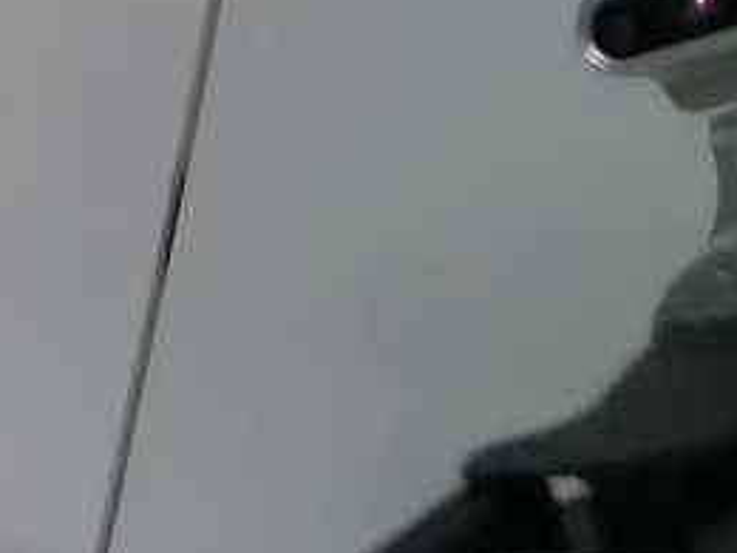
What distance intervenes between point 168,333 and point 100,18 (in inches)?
5.59

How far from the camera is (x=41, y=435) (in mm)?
814

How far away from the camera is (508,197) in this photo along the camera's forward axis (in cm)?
77.3

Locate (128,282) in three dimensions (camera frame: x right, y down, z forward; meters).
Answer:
(-0.109, 0.003, 0.801)

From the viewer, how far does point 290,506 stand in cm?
80.1

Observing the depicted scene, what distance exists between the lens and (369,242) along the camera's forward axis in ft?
2.573

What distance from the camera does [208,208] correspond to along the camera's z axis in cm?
79.3

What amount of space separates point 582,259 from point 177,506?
221mm

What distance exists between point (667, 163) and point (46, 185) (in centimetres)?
28.0

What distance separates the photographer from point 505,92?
769 millimetres

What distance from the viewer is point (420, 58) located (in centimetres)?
77.3

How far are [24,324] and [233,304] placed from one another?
9.9 centimetres

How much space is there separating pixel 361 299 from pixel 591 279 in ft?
0.342

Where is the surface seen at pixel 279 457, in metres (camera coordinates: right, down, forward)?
(-0.042, 0.084, 0.800)

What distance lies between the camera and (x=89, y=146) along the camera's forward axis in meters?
0.798

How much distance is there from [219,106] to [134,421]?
5.90 inches

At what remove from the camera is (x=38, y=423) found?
2.671 feet

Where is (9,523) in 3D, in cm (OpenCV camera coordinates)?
(-16.9, 11.7, 82.0)
